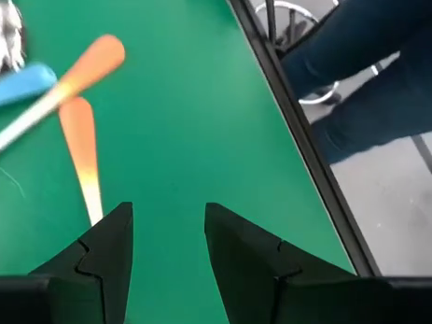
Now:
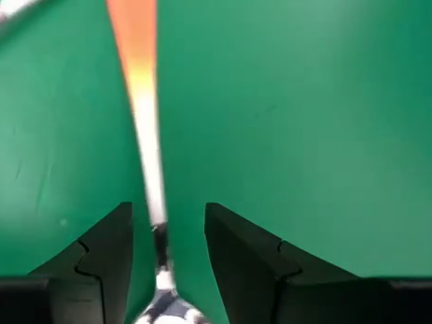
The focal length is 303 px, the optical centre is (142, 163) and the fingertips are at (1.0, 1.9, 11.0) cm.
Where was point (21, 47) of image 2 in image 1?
[6, 168]
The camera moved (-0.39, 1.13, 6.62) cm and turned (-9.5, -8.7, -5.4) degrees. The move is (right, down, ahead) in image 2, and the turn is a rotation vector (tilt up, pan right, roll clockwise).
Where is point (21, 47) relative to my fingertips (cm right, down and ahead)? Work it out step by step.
In image 1: (6, 168)
Lens distortion: small
Corrected for the turn = (6, 168) rotated by (9.5, 8.7, 5.4) degrees = (59, 108)
Shift in y = 108 - 47 = 61 px
Pixels from centre = 108 - 163 = -55 px
Depth = (focal length * move down - pixels from centre * move ahead) / shift = (303 * 1.13 - (-55) * 6.62) / 61 = (342.39 - (-364.1)) / 61 = 706.49 / 61 = 11.6 cm
Right of the camera = (x - centre x) * depth / focal length = (21 - 142) * 11.6 / 303 = -4.6 cm
Down from the camera = (y - centre y) * depth / focal length = (47 - 163) * 11.6 / 303 = -4.4 cm
From the fingertips = (right, down, depth) - fingertips = (-4.6, -4.4, 11.6) - (1.0, 1.9, 11.0) = (-5.6, -6.3, 0.6) cm
Between the fingers? no
